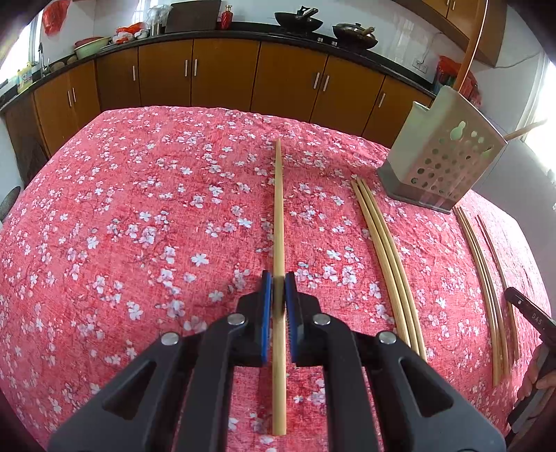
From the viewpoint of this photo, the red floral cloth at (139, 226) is 0.135 m away.
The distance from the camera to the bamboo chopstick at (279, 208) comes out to 0.167 m.
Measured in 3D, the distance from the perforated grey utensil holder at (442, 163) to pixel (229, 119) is 0.272 m.
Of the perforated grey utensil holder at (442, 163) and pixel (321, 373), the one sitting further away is the perforated grey utensil holder at (442, 163).
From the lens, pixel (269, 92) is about 1.080 m away.
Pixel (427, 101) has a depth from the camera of 1.003 m.
